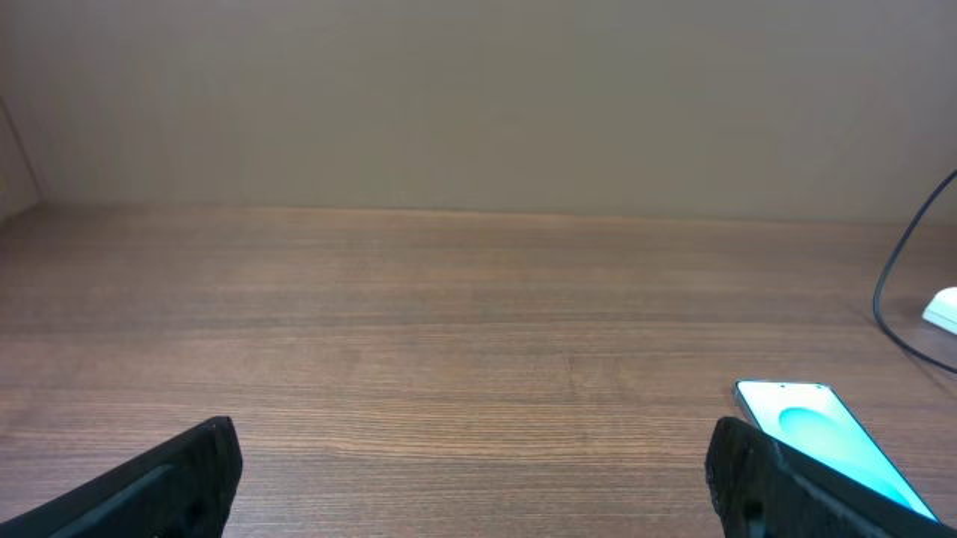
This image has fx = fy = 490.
How far left or right of the fingertips is the phone at (799, 411)?
22.0 centimeters to the right to line up with the phone at (799, 411).
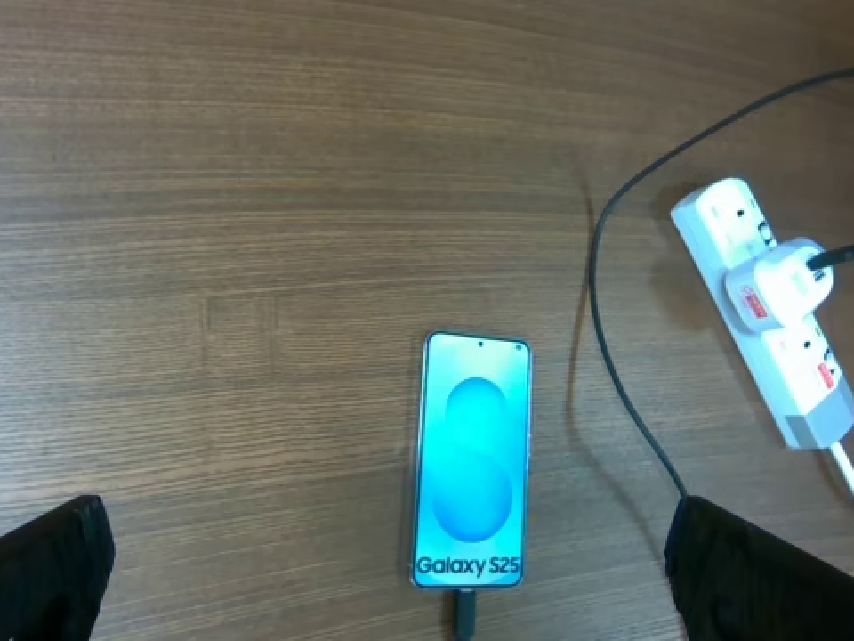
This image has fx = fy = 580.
How far left or right of the fingertips is the phone at (468, 540)?
4.2 centimeters to the right to line up with the phone at (468, 540).
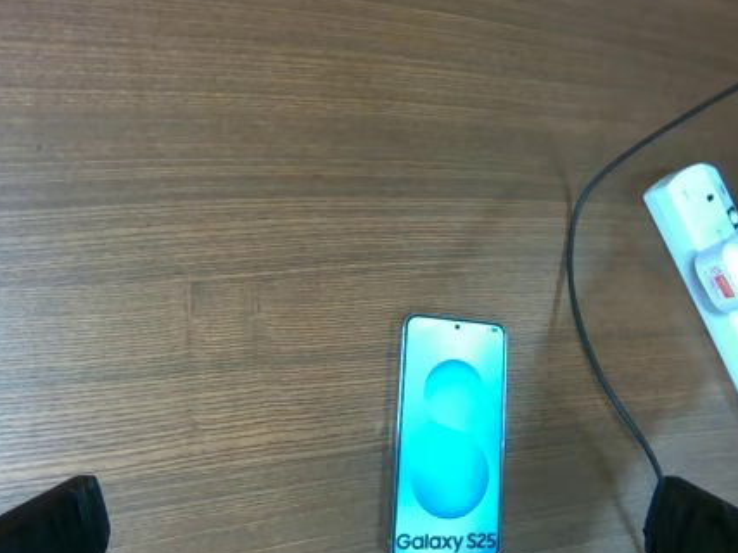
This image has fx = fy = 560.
How far left or right of the fingertips is the phone at (448, 472)?
3.9 centimeters to the right to line up with the phone at (448, 472).
